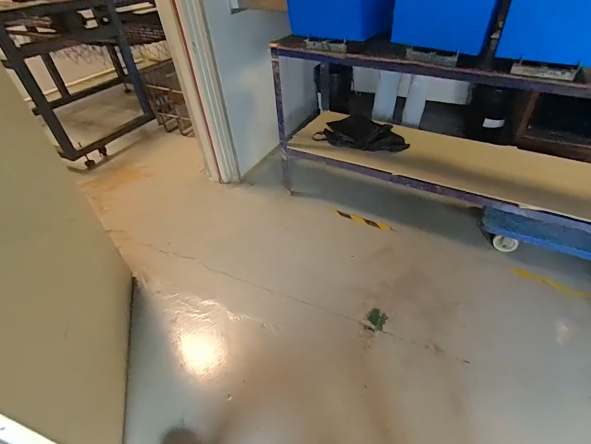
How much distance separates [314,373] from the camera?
1064mm

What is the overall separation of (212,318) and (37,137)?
0.836 meters

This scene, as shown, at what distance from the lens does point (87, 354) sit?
1052mm

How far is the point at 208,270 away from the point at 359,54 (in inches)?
45.46

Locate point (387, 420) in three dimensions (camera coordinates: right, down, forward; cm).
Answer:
(29.6, 63.4, 100.6)

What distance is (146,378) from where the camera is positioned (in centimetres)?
117.2

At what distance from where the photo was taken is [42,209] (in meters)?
1.030

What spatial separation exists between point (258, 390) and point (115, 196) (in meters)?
1.576

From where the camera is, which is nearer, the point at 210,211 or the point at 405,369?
the point at 405,369

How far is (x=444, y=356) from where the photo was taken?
1.123 metres

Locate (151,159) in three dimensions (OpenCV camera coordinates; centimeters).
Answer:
(-100.5, -44.2, 243.9)

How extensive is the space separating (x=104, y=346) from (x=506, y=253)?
5.709ft

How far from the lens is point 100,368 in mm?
1085

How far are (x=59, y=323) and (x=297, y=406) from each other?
728mm

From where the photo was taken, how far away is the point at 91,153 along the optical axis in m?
2.478

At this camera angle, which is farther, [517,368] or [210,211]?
[210,211]

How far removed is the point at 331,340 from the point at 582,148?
219.6cm

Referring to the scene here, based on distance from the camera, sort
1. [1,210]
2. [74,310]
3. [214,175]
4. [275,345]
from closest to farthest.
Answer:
[1,210]
[74,310]
[275,345]
[214,175]

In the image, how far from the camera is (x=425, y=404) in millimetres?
1033

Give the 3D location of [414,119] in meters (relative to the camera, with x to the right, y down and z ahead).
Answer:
(0.809, -0.688, 2.149)

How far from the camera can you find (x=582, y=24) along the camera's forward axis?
2.811ft

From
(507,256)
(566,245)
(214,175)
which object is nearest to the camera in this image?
(566,245)
